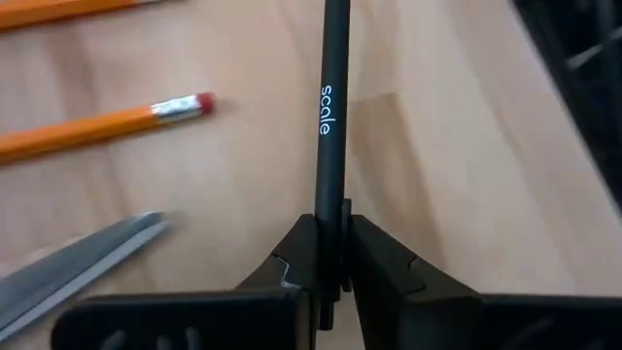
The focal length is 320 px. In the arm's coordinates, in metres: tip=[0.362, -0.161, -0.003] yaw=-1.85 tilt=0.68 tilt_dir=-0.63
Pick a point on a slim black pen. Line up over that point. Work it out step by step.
Slim black pen: pixel (333, 116)
Where the gripper would land: (336, 234)
Error right in the image ~ -0.007 m
Error up in the image ~ 0.036 m
Image right, in the arm's axes = (cos(yaw), sin(yaw)) = (cos(-1.85), sin(-1.85)) = (-0.276, -0.961)
Image up, in the arm's axes = (-sin(yaw), cos(yaw)) = (0.961, -0.276)
Move = error right * image right + error up * image up = -0.007 * (-0.276, -0.961) + 0.036 * (0.961, -0.276) = (0.037, -0.003) m
Goal = tip + move = (0.362, -0.161) + (0.037, -0.003) = (0.399, -0.164) m
Length of the move = sqrt(0.037**2 + (-0.003)**2) = 0.037 m
Lined up before moving (within 0.02 m)? 0.037 >= 0.02, so no
